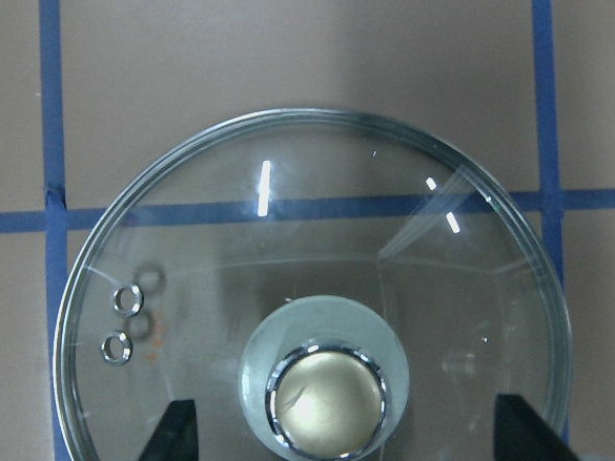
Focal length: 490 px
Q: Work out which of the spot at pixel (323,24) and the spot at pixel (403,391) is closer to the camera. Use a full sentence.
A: Measured from the camera, the closer of the spot at pixel (323,24) and the spot at pixel (403,391) is the spot at pixel (403,391).
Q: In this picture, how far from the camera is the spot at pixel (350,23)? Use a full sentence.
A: The photo places the spot at pixel (350,23) at a depth of 234mm.
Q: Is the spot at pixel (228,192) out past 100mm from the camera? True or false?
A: True
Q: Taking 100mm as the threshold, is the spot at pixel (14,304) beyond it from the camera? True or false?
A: True
